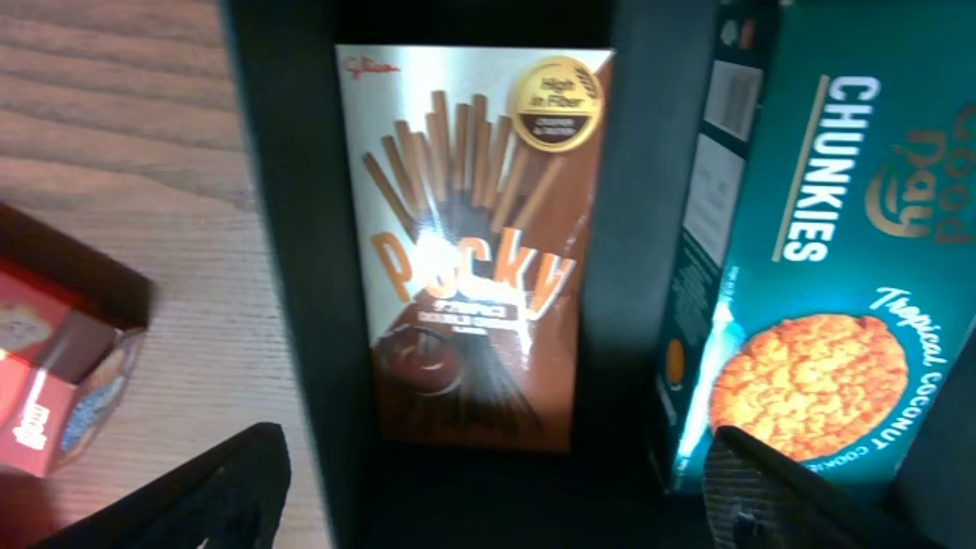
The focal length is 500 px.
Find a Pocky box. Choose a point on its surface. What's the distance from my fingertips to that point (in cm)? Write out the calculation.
Where the fingertips would meet: pixel (487, 450), depth ≈ 9.5 cm
Pocky box: pixel (476, 119), depth ≈ 13.9 cm
Ahead = object depth − fingertip depth = 13.9 − 9.5 = 4.4 cm
Right of the fingertips ≈ -0.3 cm
Down from the fingertips ≈ -7.7 cm
Total distance = √(ahead² + right² + down²) = √(4.4² + (-0.3)² + (-7.7)²) = 8.9 cm
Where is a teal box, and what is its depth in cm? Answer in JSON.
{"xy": [821, 298], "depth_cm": 13.6}
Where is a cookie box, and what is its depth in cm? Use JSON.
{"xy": [72, 296], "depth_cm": 19.9}
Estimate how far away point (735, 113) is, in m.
0.130
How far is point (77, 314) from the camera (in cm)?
19.2
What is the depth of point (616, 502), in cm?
18.1
